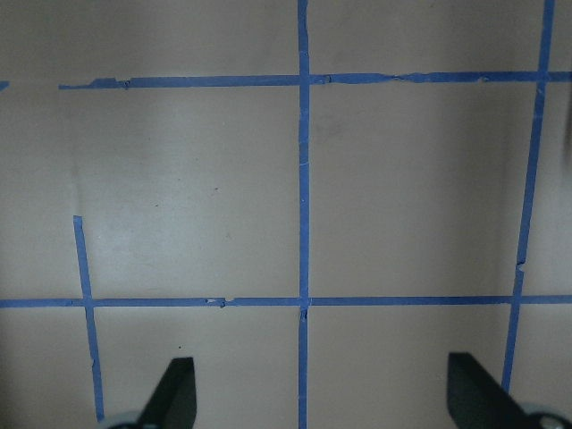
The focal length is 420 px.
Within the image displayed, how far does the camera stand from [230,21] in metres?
0.405

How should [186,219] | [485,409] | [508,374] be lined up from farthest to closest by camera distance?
[508,374] → [186,219] → [485,409]

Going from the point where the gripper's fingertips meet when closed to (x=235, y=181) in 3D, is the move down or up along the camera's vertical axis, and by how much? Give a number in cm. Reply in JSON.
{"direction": "up", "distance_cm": 9.2}

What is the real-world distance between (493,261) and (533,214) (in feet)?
0.210

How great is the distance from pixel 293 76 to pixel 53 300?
1.201ft

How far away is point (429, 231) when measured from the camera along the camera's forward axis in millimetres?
450

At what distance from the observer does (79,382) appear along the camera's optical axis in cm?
49.7

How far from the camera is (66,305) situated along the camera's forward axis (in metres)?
0.474

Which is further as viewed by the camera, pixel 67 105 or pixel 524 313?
pixel 524 313

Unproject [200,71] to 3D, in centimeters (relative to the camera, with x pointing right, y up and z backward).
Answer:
(-8.7, 14.4, -41.6)

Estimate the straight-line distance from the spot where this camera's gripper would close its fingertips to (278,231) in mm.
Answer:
295

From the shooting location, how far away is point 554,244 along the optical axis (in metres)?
0.451

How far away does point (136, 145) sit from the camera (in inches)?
17.05

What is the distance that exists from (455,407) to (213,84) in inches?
14.41

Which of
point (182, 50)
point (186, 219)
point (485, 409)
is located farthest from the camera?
point (186, 219)

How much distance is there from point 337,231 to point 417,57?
0.193 metres

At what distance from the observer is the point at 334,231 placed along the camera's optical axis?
451 millimetres

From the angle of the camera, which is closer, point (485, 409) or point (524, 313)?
point (485, 409)

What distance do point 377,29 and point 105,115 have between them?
0.942 ft

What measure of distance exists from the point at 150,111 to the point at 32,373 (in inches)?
13.61

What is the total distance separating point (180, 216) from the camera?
45.0 cm

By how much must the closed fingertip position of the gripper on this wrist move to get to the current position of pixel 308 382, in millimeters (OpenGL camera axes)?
(13, -142, -333)

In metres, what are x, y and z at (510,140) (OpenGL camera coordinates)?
(0.229, 0.076, -0.427)

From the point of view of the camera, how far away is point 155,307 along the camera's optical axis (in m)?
0.474

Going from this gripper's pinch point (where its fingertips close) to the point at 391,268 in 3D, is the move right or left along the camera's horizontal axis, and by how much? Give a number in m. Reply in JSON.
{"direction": "right", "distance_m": 0.103}

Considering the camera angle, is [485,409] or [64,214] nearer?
[485,409]

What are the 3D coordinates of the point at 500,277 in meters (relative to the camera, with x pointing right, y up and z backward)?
(0.235, -0.070, -0.461)
